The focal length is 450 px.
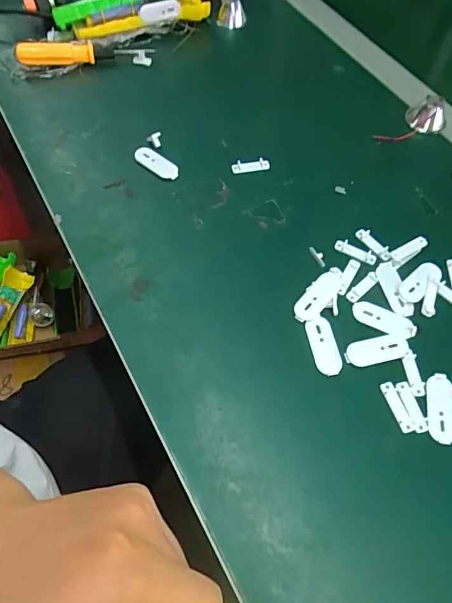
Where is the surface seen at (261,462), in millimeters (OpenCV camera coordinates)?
(24, 109, 310)

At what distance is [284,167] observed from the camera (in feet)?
1.475

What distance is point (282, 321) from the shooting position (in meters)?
0.364

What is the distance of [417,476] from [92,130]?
0.432 m

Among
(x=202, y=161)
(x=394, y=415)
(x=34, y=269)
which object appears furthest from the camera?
(x=34, y=269)

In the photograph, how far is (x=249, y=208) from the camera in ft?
1.379

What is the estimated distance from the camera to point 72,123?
1.567ft

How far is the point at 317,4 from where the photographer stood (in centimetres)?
65.2

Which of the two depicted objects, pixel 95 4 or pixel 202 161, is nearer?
pixel 202 161

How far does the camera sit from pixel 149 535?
179mm

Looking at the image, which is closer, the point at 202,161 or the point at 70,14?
the point at 202,161

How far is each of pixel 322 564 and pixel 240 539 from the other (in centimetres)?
5.2

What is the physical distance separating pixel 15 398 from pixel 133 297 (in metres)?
0.226

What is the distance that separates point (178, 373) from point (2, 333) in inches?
25.05

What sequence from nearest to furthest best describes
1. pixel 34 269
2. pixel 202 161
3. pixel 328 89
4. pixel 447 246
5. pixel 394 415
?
1. pixel 394 415
2. pixel 447 246
3. pixel 202 161
4. pixel 328 89
5. pixel 34 269

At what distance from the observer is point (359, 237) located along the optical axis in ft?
1.330

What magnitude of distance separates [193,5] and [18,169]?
94.8cm

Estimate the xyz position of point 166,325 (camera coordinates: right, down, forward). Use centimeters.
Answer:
(-4.7, 1.9, 36.0)

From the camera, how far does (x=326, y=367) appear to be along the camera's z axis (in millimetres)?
342

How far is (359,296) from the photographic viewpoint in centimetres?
37.5

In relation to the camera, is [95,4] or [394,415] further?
[95,4]

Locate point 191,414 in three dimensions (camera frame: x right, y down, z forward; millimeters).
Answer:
(-24, 79, 322)

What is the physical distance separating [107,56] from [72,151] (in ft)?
0.508
